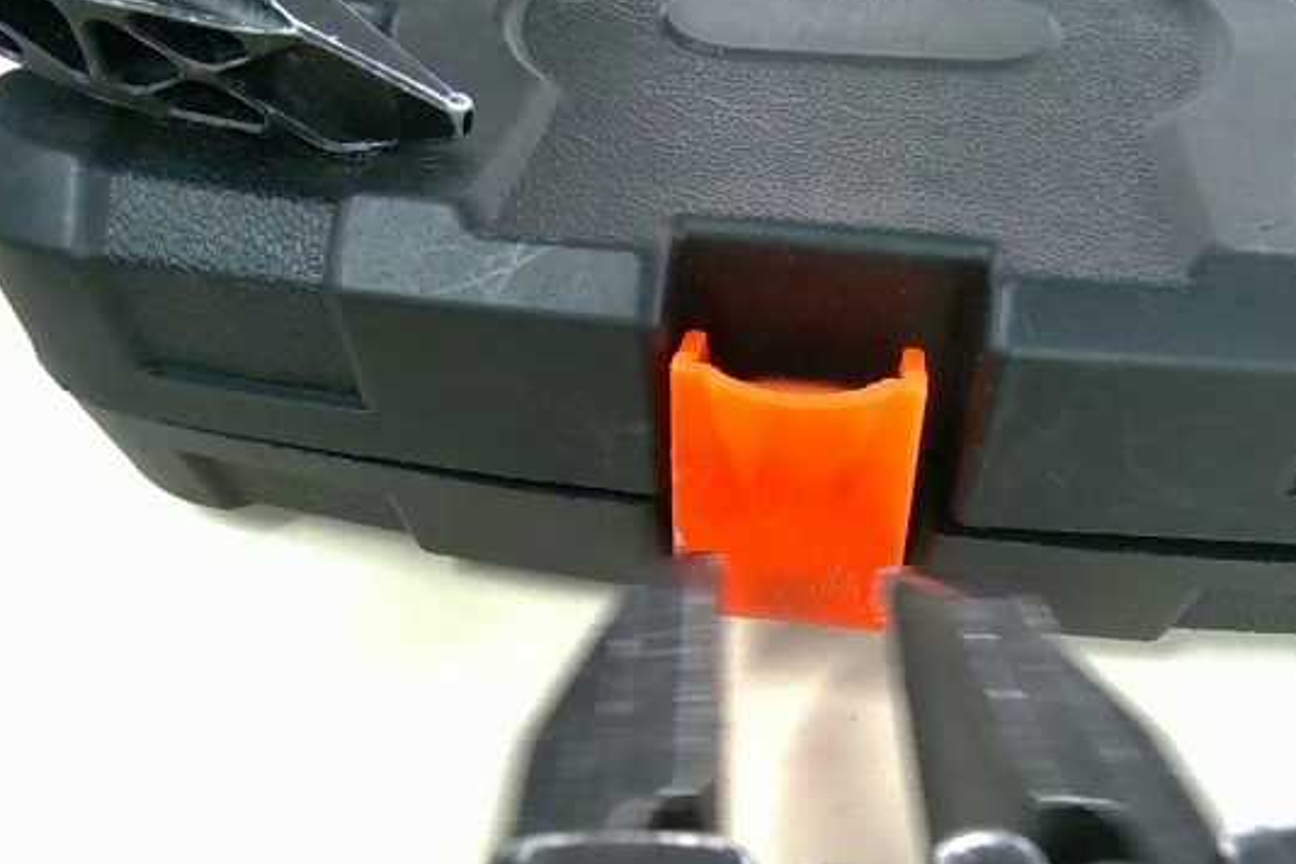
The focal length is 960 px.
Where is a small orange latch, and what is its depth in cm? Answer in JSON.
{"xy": [794, 474], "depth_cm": 10.4}
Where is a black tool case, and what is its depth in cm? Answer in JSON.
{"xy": [1190, 231], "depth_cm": 10.2}
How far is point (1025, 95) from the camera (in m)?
0.120
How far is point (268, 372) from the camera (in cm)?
12.2
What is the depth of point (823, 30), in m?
0.128
